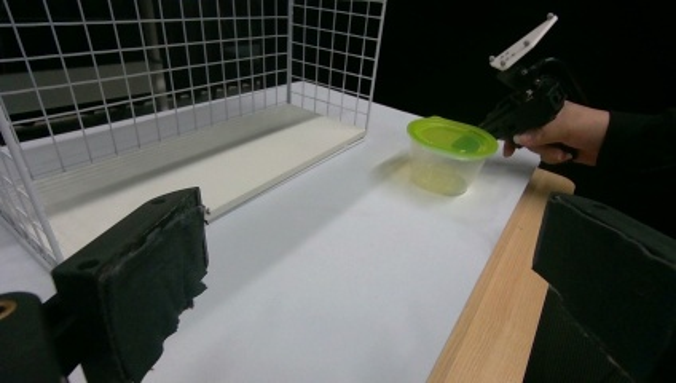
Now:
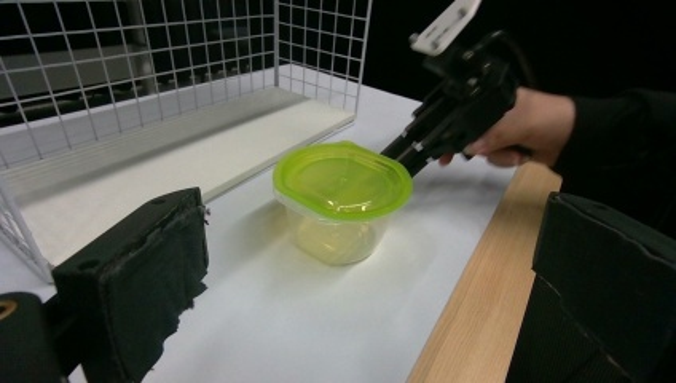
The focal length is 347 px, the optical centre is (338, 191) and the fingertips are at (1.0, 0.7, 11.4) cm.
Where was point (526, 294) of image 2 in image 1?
[542, 297]
